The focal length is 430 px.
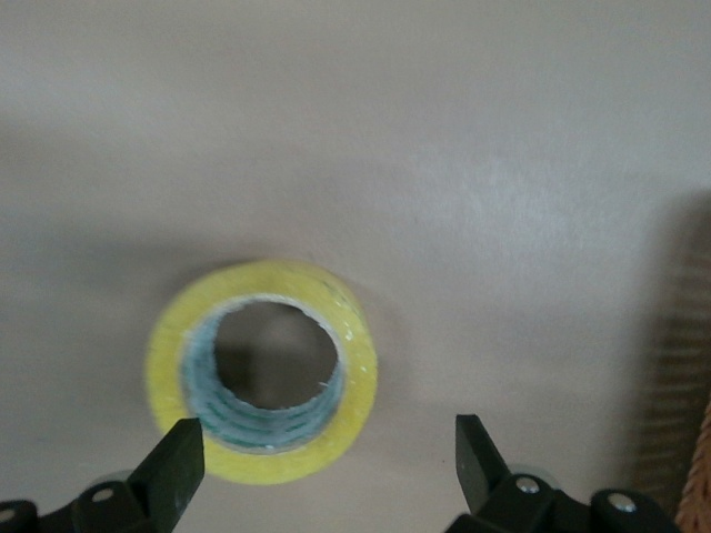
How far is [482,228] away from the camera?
242mm

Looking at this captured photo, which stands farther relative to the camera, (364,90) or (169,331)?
(364,90)

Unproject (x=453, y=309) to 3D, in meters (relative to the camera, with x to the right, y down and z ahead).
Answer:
(0.055, 0.023, 0.246)

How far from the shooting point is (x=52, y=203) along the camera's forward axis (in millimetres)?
227

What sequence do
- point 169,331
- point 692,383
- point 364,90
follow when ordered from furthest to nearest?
point 692,383 → point 364,90 → point 169,331

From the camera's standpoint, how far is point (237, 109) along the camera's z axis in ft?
0.750

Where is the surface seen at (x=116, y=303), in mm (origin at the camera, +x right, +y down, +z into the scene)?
(-133, 19, 235)

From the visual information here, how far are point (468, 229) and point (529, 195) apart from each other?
39 millimetres

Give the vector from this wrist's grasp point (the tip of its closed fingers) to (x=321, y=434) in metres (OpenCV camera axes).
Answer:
(-0.007, 0.023, 0.050)

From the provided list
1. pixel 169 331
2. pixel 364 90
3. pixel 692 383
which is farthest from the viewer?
pixel 692 383

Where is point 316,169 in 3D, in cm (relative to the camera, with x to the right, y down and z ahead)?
(-2.3, -5.4, 23.5)

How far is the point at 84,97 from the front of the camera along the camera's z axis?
0.732 ft

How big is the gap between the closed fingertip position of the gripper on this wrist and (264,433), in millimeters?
81

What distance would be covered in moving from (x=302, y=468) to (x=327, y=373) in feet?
0.181

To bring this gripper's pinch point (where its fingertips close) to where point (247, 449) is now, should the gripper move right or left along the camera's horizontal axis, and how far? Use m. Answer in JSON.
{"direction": "left", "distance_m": 0.045}

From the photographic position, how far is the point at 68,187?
0.227m

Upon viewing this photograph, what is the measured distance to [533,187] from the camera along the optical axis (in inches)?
9.49

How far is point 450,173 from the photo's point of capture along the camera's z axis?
9.38 inches

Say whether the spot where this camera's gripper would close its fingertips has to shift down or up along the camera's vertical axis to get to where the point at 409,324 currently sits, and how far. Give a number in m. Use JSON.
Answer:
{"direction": "up", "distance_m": 0.027}

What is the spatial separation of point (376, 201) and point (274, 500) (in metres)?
0.180

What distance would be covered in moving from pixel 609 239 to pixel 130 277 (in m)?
0.270

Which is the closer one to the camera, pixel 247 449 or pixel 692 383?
pixel 247 449

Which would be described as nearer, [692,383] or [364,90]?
[364,90]

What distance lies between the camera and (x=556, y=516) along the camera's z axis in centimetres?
9.7

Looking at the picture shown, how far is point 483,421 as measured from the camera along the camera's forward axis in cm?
25.4

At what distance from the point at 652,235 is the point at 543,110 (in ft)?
0.316

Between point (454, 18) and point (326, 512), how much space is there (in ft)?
0.939
